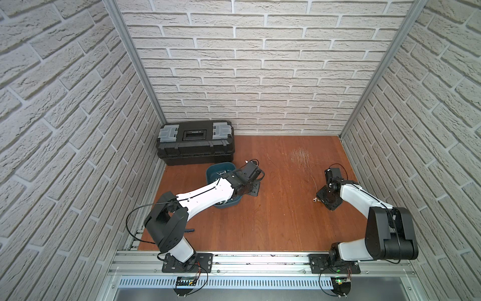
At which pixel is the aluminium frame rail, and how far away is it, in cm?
(226, 263), 76.9 cm
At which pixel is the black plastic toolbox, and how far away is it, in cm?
(192, 142), 94.8 cm
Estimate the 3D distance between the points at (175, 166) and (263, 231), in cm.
62.0
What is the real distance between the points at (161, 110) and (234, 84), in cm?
47.8
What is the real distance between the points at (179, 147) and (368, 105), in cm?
106.1
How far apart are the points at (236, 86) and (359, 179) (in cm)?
89.9
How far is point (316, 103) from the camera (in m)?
1.089
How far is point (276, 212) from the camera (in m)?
0.905
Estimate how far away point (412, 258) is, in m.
0.440
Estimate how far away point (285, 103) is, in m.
1.092
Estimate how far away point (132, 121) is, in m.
0.866
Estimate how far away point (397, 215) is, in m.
0.480
